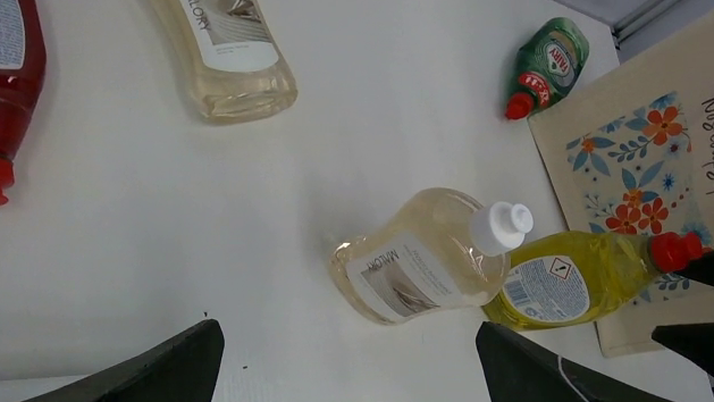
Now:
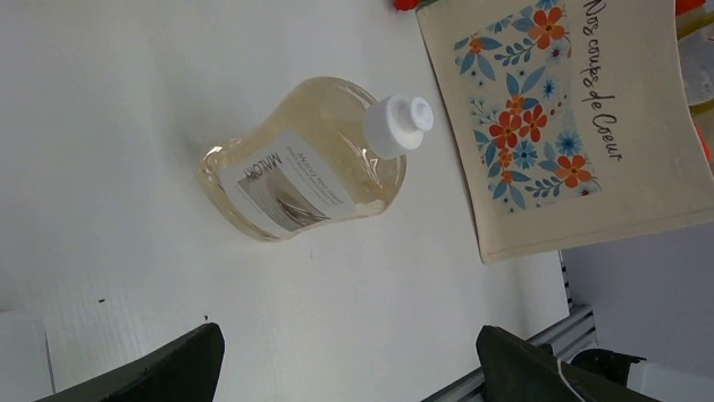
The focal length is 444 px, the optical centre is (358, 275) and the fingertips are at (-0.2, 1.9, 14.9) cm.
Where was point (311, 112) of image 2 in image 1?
[425, 216]
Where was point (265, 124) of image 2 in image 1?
[386, 225]
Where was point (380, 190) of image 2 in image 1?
[485, 282]
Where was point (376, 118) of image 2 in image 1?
[480, 222]
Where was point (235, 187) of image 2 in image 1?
[358, 277]
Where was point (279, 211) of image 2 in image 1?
[395, 299]
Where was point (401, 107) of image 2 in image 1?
[503, 212]
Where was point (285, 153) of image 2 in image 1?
[402, 250]
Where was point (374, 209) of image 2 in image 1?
[479, 299]
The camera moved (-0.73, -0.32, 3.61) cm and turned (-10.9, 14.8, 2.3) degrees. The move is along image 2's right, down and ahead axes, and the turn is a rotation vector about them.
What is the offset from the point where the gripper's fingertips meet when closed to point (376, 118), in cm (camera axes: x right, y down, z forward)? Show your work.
In image 1: (480, 222)
Lens distortion: small
Without the rotation = (480, 222) rotated by (10.9, -14.8, -2.3) degrees = (361, 134)
Disparity in y = 134 − 118 = 16 px
Pixels from centre = 134 − 275 = -141 px
Depth = (focal length × move down − pixels from centre × move ahead) ÷ disparity = (444 × (-0.32) − (-141) × 3.61) ÷ 16 = (-142.08 − (-509.01)) ÷ 16 = 366.93 ÷ 16 = 22.9 cm
Right of the camera = (x − centre x) × depth ÷ focal length = (376 − 358) × 22.9 ÷ 444 = 0.9 cm
Down from the camera = (y − centre y) × depth ÷ focal length = (118 − 275) × 22.9 ÷ 444 = -8.1 cm
Offset = (right, down, depth) − fingertips = (0.9, -8.1, 22.9) − (-0.2, 1.9, 14.9) = (1.1, -10.0, 8.0) cm
Between the fingers? no
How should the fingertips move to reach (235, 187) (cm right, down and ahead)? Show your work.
In image 1: (358, 277)
Lens distortion: small
Without the rotation = (358, 277) rotated by (10.9, -14.8, -2.3) degrees = (238, 192)
Disparity in y = 192 − 187 = 5 px, too small to triangulate
Depth ≈ 31.8 cm
Right of the camera = (x − centre x) × depth ÷ focal length = (235 − 358) × 31.8 ÷ 444 = -8.8 cm
Down from the camera = (y − centre y) × depth ÷ focal length = (187 − 275) × 31.8 ÷ 444 = -6.3 cm
Offset = (right, down, depth) − fingertips = (-8.8, -6.3, 31.8) − (-0.2, 1.9, 14.9) = (-8.6, -8.2, 16.9) cm
Between the fingers? no
